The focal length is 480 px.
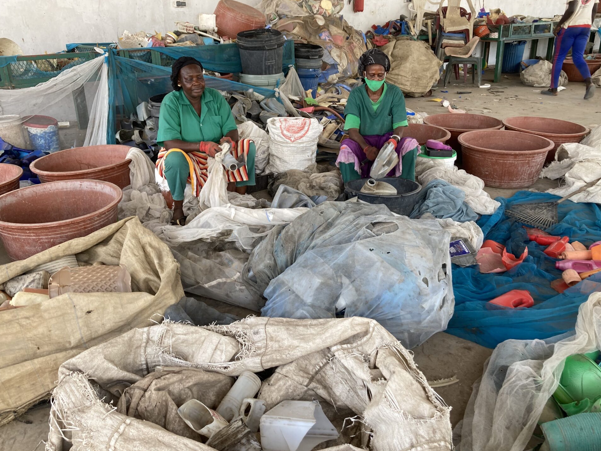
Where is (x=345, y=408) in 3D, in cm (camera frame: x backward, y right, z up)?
(-175, 16, -67)

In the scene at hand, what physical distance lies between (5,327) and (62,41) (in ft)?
17.4

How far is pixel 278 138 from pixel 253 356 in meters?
2.42

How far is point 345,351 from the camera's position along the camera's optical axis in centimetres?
170

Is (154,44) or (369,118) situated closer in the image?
(369,118)

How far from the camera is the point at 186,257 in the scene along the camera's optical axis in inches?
105

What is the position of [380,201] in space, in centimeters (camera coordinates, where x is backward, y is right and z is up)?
(-293, 50, 15)

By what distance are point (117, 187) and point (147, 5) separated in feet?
15.9

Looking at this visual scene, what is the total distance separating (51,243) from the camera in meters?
2.44

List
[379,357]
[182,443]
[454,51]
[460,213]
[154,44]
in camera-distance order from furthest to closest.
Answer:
[454,51] > [154,44] > [460,213] > [379,357] > [182,443]

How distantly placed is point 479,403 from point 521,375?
0.18 m

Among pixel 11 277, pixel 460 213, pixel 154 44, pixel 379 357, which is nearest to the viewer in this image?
pixel 379 357

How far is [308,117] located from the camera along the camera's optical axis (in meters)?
5.12

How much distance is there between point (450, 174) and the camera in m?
3.69

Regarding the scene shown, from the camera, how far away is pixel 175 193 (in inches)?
128

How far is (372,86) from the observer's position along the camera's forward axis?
11.7 feet

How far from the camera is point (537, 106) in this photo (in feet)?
23.4

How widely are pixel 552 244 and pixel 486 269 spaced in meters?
0.47

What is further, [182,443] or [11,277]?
[11,277]

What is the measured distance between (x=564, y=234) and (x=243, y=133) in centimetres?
261

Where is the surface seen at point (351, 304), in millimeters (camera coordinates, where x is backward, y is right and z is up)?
(-2044, 219, -339)

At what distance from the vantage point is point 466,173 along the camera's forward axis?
3704 millimetres

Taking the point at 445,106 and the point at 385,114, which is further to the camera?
the point at 445,106
